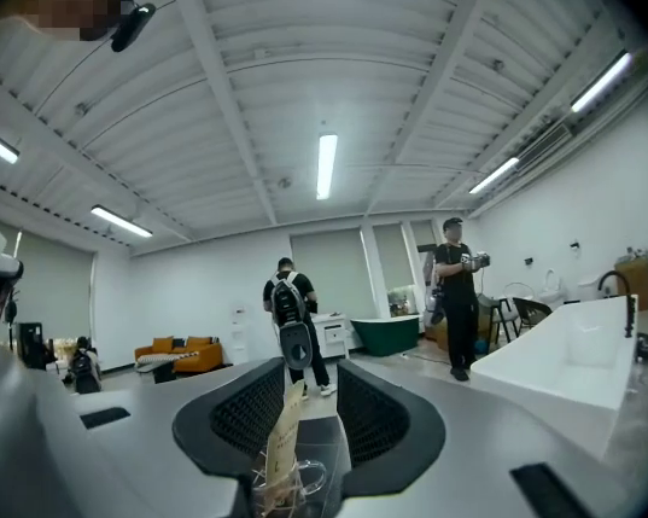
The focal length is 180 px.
camera to the spot at (358, 335) distance pls
I need it in metres. Answer: 3.08m
How far from the spot at (409, 116) is the spot at (358, 335)? I need it in metres. Answer: 3.30m
Along the viewing direction, how far away is the spot at (409, 116)? I need it in metres. Answer: 1.73m
How much distance separates the camera from the spot at (416, 134)? I need it in metres. Answer: 1.83m
The spot at (205, 201) vs the spot at (222, 273): is the first one nearer the camera? Answer: Yes
6.8m — is the spot at (383, 332) closer than that to the camera? Answer: Yes
